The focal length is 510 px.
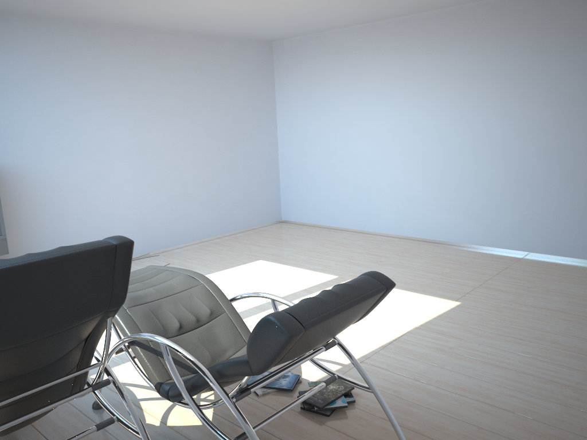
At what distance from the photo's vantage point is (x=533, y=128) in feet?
18.7

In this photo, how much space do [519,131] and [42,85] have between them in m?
5.37

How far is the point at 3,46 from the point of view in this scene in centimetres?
527

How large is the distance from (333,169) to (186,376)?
5.37 meters

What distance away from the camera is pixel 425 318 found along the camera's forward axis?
14.0ft

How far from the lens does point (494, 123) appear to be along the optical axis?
599cm

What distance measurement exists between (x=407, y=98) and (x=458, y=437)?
491cm

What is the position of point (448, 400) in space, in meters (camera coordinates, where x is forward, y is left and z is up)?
(3.04, -0.93, -1.08)

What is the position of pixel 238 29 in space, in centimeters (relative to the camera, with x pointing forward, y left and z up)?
(692, 75, 260)

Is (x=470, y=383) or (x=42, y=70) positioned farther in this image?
(x=42, y=70)

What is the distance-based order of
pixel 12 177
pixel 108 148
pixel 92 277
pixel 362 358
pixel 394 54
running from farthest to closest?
pixel 394 54
pixel 108 148
pixel 12 177
pixel 362 358
pixel 92 277

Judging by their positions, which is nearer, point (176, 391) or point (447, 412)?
point (176, 391)

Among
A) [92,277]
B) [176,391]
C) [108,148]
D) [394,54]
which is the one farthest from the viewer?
[394,54]

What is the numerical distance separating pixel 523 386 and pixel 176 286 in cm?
225

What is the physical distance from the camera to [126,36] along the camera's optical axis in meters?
6.26

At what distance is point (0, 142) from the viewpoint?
17.5 feet

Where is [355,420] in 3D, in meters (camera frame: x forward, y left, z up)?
(2.88, -0.35, -1.13)

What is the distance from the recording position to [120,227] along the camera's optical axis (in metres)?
6.44

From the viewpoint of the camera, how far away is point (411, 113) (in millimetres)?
6693

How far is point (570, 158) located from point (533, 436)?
3798 mm

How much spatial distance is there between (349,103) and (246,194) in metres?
2.12

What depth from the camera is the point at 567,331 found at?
12.8 feet

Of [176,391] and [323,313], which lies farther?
[176,391]
